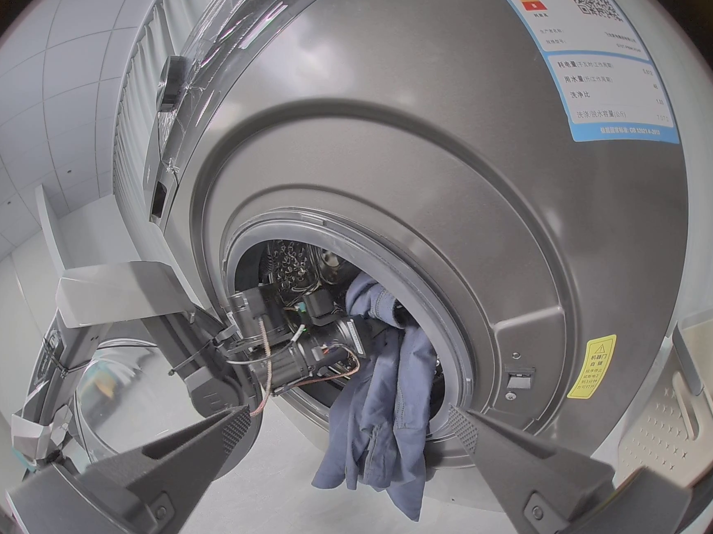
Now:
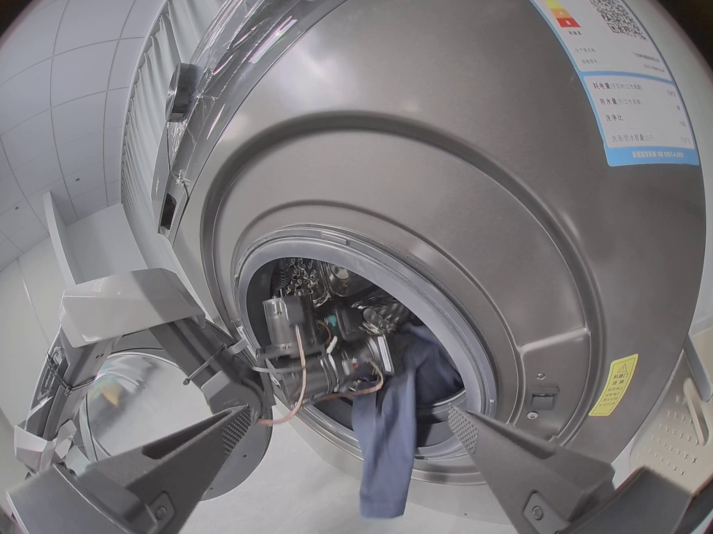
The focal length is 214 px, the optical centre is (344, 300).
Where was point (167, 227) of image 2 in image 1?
[158, 215]
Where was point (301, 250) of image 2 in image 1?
[283, 232]
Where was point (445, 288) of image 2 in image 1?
[420, 268]
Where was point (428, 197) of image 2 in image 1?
[402, 180]
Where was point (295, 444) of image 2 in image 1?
[286, 431]
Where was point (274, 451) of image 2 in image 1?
[265, 438]
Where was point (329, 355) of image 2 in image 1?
moved
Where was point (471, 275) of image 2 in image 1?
[444, 254]
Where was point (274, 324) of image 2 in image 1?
moved
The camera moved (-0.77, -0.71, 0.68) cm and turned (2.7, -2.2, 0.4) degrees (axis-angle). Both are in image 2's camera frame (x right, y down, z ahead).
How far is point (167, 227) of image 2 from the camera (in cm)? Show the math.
In image 1: (158, 215)
Lens distortion: too large to triangulate
Estimated depth ≈ 29.6 cm
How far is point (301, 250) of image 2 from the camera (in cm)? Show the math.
In image 1: (283, 232)
Lens distortion: small
With the camera's turn undone = (283, 232) rotated by (-2.7, 2.2, -0.4) degrees = (292, 244)
Shift in x = 292 - 301 = -9 px, too small to triangulate
Estimated depth ≈ 15.4 cm
